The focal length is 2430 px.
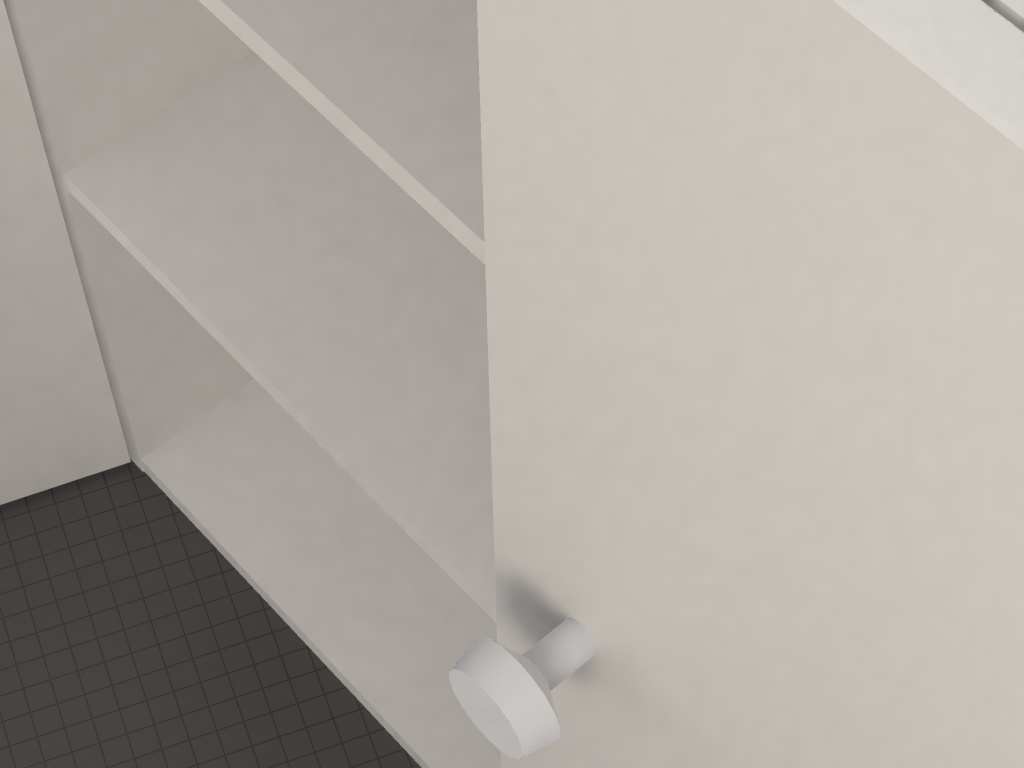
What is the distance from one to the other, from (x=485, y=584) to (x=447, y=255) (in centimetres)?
10.4

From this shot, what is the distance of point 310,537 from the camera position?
809 mm

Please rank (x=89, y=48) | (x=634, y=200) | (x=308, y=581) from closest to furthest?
(x=634, y=200)
(x=89, y=48)
(x=308, y=581)

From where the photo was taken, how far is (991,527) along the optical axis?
357mm

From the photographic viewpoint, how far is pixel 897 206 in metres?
0.33

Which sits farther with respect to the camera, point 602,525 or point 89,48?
point 89,48

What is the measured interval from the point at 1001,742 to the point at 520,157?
0.410 feet

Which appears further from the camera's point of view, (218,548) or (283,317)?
(218,548)

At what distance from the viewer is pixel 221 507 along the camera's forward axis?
32.09 inches

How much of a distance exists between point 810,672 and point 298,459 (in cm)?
40.5

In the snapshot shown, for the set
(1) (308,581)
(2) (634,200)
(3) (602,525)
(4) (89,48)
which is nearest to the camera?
(2) (634,200)

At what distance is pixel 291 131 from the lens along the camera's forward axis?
700mm

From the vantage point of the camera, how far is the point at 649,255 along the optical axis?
1.289 ft

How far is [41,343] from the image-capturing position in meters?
0.76

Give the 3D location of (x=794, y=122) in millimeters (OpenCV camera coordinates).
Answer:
(39, -36, 333)

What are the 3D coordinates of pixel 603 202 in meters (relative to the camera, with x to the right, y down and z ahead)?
(0.015, -0.029, 0.395)

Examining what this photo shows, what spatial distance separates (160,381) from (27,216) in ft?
0.36

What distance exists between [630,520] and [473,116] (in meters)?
0.09

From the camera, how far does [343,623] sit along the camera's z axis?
79.1 centimetres

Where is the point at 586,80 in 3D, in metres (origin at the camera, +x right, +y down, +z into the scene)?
(0.011, -0.047, 0.374)

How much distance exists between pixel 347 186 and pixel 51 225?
0.09m

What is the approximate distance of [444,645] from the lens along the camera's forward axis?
2.581 feet
